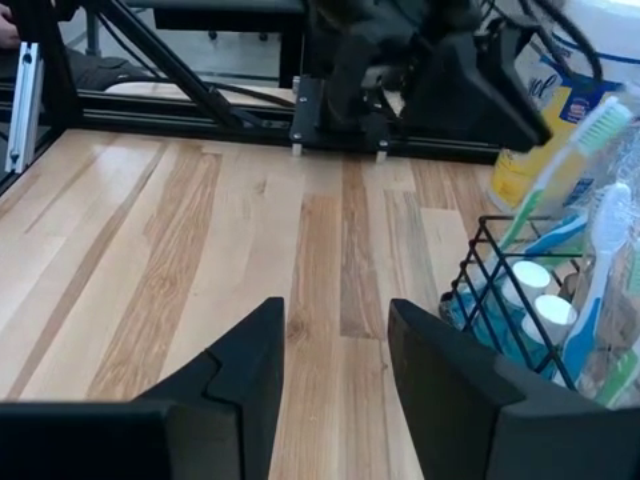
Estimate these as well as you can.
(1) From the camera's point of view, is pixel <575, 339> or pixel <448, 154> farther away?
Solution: pixel <448, 154>
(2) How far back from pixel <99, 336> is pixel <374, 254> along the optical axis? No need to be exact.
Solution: 99mm
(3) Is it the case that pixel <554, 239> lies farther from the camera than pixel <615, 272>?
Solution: yes
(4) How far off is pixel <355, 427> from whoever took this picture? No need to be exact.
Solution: 294mm
